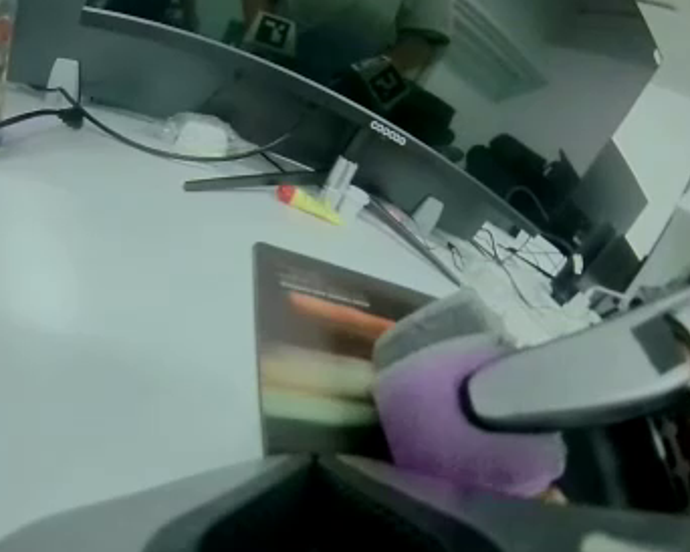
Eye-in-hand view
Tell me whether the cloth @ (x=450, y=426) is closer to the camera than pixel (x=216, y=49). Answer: Yep.
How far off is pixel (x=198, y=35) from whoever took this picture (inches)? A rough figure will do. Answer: Around 8in.
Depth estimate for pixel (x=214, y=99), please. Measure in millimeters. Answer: Depth: 303mm.
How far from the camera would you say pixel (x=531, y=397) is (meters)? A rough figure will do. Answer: Its depth is about 0.09m.
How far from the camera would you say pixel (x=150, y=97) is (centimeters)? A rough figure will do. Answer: Its depth is about 30cm.
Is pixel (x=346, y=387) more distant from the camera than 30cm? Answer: Nope.
